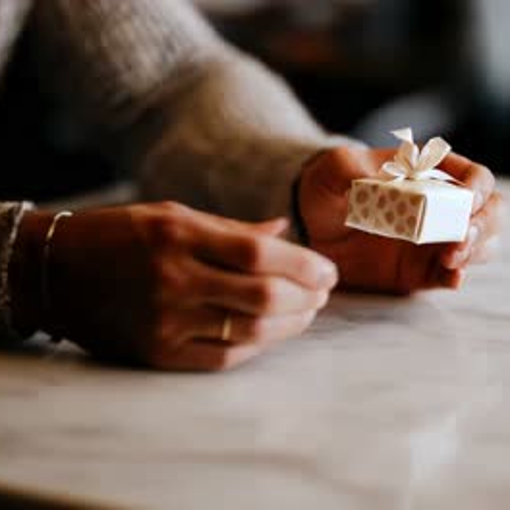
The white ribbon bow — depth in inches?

29.7 inches, roughly.

